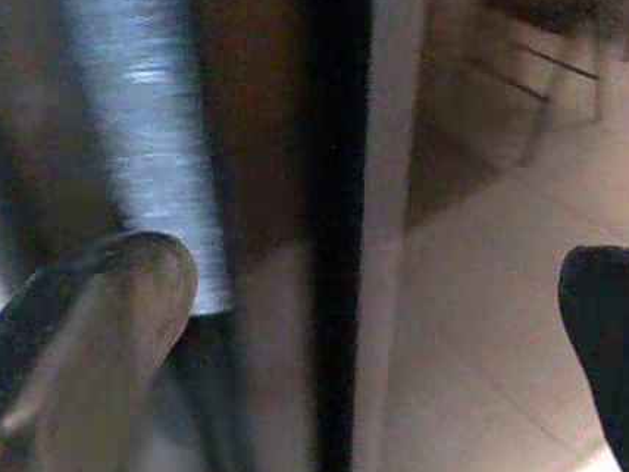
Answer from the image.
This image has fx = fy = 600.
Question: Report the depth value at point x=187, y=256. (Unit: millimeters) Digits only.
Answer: 103

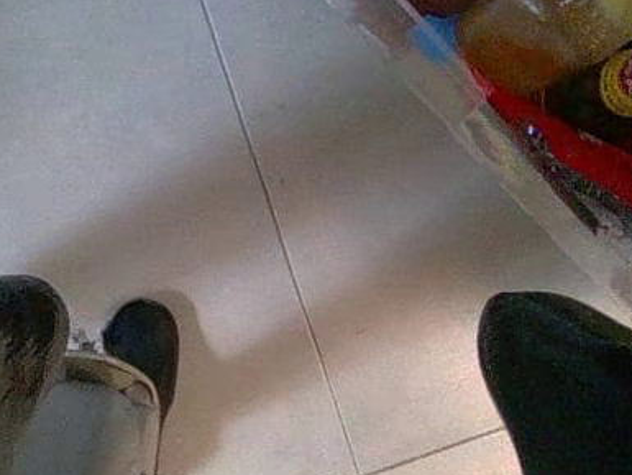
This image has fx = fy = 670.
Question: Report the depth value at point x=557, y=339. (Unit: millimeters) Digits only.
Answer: 86

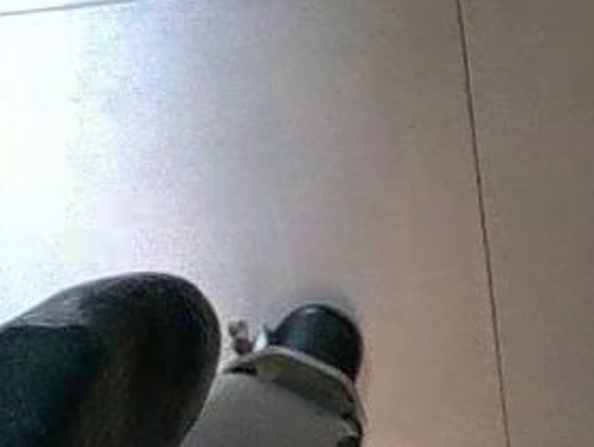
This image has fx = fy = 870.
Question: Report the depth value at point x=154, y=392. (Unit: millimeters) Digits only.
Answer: 90

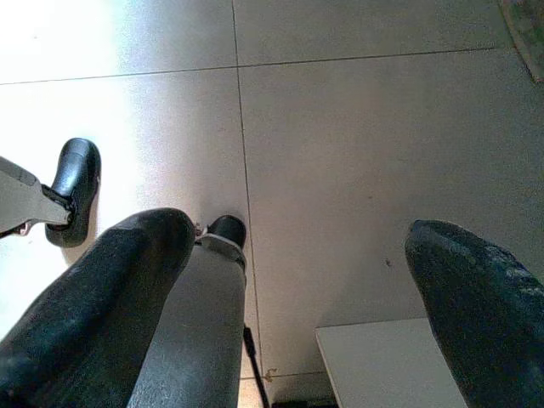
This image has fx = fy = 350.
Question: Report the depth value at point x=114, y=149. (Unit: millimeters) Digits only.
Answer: 590

